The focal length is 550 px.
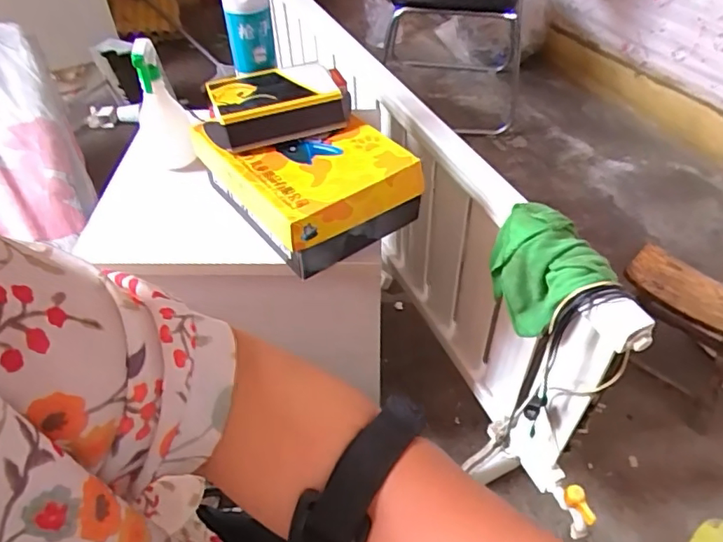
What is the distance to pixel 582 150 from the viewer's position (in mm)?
1854

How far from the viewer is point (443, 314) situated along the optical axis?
1107 mm

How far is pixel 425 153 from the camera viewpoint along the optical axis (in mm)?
899

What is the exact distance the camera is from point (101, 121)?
1840mm

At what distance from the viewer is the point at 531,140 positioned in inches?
74.04

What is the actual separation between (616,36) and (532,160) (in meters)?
0.58

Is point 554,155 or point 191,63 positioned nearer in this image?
point 554,155

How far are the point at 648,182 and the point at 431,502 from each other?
1776mm

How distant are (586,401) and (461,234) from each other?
329 millimetres

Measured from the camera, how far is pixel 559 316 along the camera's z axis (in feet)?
2.22

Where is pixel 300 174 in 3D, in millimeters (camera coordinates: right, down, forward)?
(-78, -123, 709)

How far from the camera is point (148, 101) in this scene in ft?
2.63

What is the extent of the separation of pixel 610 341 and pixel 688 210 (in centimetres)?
122.6

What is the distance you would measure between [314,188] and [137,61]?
29.6 centimetres

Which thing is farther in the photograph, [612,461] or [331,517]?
[612,461]

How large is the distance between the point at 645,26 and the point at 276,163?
5.529ft

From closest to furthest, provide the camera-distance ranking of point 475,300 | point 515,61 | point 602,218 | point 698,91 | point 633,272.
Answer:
point 475,300, point 633,272, point 602,218, point 698,91, point 515,61

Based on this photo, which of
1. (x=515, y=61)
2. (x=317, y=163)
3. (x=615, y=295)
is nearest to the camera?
(x=615, y=295)

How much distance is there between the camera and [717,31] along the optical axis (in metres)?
1.67

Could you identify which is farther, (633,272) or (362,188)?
(633,272)

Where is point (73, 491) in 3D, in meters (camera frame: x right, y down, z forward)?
(-0.116, 0.089, 0.224)

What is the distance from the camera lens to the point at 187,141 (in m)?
0.81

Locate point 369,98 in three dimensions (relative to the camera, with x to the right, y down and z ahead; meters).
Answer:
(0.015, -0.318, 1.022)
